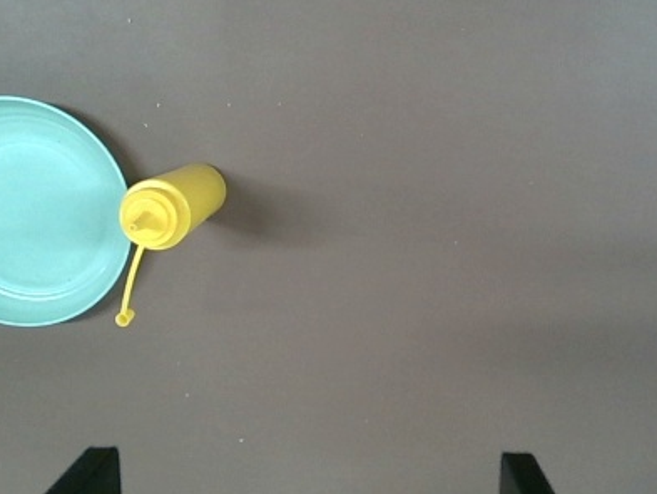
The camera is separated from pixel (612,320) by 58.1 centimetres.
In this image, the depth of pixel (428,22) is roughly 53.0 centimetres.
Pixel (238,198) has a depth from the camera of 57.1 centimetres.
Pixel (418,195) lies at roughly 56.3 centimetres from the camera.
Pixel (276,208) lies at roughly 57.2 centimetres from the camera.
The picture puts pixel (310,211) at a depth of 57.1 centimetres.
